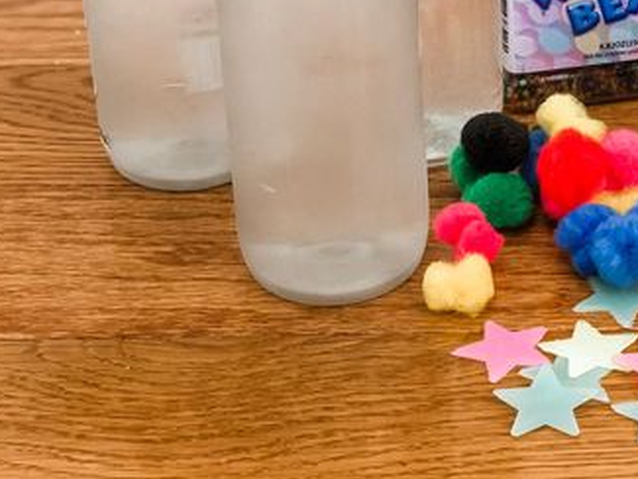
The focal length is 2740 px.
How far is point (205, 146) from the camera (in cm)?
90.9
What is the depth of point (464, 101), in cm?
93.5
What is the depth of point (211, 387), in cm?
81.0
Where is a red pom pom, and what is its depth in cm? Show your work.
Pixel: (570, 171)
Opposite edges: (552, 216), (584, 134)
Apparent span = sqrt((584 - 552)**2 + (216 - 134)**2) = 88 px
Physical span ~ 2.8 cm
Distance from the camera = focal length * physical span / apparent span = 2740 * 2.8 / 88 = 87.2 cm
